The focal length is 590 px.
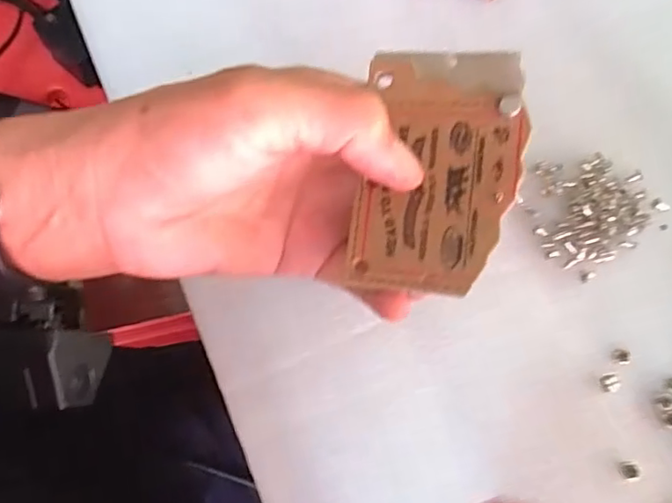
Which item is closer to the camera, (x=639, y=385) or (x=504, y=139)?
(x=504, y=139)

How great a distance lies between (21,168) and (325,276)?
112mm

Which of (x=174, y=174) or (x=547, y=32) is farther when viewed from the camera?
(x=547, y=32)

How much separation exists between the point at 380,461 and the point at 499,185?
118 millimetres

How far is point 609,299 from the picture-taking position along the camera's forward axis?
253 mm

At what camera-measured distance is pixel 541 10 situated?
1.021 ft

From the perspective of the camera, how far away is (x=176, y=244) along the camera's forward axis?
19.9 cm

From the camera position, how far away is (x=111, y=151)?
0.579ft

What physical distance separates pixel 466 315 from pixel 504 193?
0.252 feet

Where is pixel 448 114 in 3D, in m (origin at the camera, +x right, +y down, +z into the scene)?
(0.038, -0.046, 0.198)

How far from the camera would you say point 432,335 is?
0.248 metres

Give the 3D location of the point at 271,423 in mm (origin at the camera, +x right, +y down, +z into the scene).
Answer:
(-26, 70, 239)

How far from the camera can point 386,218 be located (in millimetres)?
199

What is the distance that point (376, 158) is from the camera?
18.1cm

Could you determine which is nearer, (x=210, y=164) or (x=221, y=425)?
(x=210, y=164)

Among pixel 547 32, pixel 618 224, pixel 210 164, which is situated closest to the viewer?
pixel 210 164

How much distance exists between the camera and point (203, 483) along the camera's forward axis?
342 mm

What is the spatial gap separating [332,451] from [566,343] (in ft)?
0.355

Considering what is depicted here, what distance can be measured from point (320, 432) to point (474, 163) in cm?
12.3

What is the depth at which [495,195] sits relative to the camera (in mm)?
189

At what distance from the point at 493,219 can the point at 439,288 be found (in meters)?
0.028

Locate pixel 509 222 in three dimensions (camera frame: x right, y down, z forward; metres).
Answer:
(0.079, -0.013, 0.265)

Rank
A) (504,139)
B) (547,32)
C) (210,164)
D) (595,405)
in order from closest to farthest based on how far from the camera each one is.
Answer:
(210,164)
(504,139)
(595,405)
(547,32)
